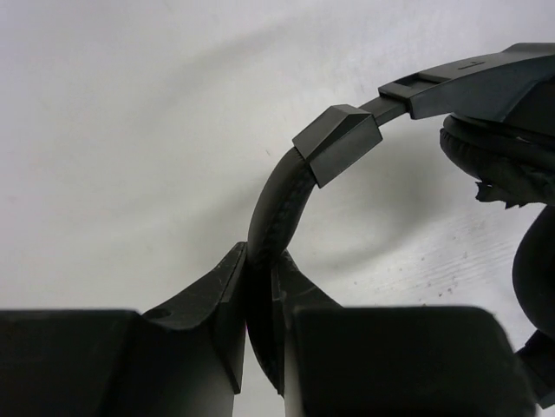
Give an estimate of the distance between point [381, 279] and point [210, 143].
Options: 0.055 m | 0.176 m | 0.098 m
0.176 m

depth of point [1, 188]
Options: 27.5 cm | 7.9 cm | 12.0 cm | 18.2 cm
27.5 cm

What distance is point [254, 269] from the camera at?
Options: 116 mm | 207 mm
116 mm

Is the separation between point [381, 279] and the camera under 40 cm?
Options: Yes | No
Yes

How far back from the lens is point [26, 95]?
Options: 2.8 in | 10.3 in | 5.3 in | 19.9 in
10.3 in

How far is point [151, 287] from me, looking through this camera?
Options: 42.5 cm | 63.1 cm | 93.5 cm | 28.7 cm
28.7 cm

